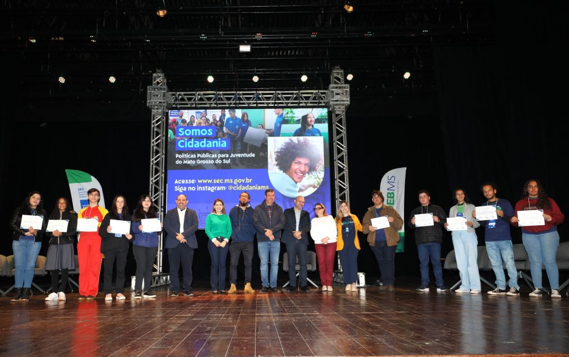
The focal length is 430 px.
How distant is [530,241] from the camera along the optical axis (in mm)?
4898

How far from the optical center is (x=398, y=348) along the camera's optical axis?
2172 mm

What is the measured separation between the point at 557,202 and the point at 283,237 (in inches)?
159

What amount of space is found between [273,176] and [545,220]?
430 centimetres

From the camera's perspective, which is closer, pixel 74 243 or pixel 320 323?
pixel 320 323

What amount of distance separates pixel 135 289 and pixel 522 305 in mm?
4230

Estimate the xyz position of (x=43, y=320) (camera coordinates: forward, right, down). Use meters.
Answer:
(3.37, -1.89, 1.11)

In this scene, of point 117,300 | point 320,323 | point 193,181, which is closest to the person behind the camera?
point 320,323

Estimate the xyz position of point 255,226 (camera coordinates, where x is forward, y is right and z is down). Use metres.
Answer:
(6.04, -0.41, 0.68)

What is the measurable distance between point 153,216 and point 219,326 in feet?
9.32

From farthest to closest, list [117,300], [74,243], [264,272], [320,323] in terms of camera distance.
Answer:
[74,243] > [264,272] > [117,300] > [320,323]

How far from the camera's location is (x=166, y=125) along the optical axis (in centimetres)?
845

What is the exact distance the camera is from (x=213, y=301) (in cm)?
473

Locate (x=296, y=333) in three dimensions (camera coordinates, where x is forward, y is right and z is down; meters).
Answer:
(2.60, 0.07, 0.94)

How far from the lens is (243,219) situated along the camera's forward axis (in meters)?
6.11

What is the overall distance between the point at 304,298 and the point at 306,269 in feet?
3.69

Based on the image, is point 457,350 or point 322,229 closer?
point 457,350

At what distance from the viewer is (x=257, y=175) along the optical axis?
25.3 feet

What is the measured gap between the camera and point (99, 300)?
516cm

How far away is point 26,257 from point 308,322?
4060 millimetres

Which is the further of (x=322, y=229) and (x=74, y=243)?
(x=74, y=243)

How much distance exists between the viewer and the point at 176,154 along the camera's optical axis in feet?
25.3

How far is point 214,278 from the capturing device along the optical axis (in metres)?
5.97
